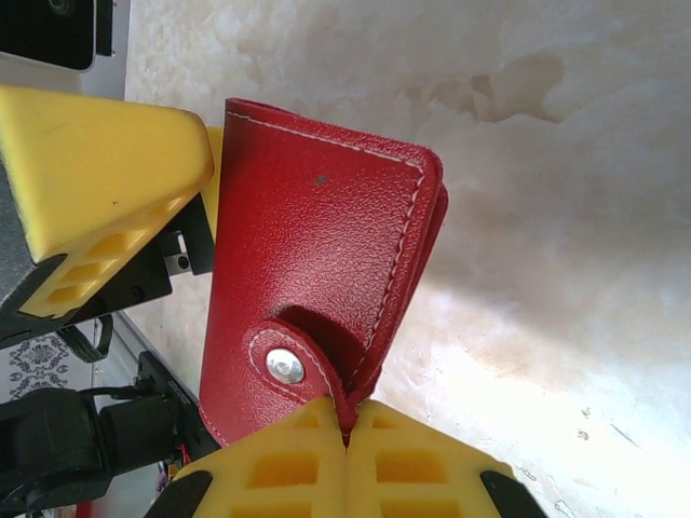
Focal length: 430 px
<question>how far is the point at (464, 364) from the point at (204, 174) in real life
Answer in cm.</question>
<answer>roughly 14.9 cm</answer>
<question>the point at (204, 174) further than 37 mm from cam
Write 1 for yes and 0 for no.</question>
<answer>1</answer>
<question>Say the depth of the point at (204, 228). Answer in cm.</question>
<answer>roughly 16.8 cm</answer>
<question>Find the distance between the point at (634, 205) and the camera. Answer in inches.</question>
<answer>roughly 5.7 in</answer>
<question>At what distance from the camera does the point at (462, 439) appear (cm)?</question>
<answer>roughly 19.6 cm</answer>
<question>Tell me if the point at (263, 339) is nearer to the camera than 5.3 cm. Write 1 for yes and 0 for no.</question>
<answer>0</answer>
